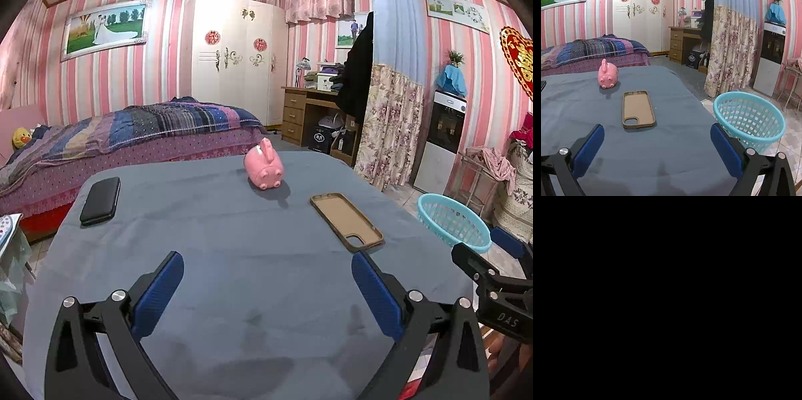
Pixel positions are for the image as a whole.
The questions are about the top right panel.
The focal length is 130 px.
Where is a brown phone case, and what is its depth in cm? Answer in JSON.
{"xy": [638, 109], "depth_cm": 32.7}
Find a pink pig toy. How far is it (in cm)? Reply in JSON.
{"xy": [607, 76], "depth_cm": 41.2}
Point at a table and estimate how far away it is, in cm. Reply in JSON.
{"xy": [666, 148], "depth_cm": 22.3}
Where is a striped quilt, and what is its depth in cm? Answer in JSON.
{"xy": [578, 51], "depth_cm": 112.7}
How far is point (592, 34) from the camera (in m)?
2.702
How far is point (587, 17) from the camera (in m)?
2.458
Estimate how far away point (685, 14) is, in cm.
235.9
